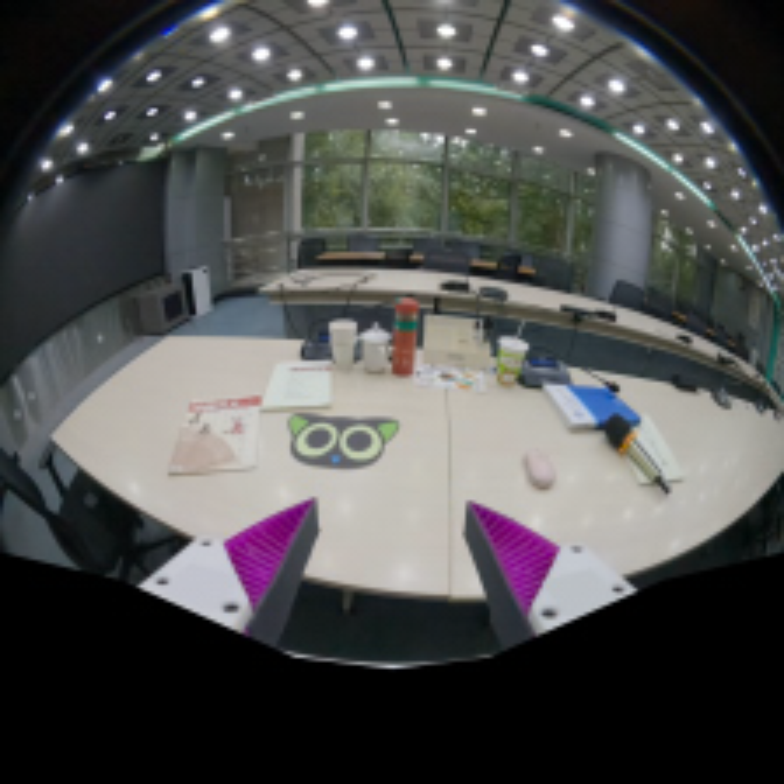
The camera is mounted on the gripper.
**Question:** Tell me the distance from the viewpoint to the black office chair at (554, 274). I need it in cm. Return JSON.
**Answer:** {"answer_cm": 291.6}

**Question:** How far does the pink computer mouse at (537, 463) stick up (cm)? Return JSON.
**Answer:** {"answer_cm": 3.0}

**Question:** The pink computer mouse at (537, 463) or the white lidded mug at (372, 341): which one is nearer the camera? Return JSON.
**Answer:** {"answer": "pink computer mouse"}

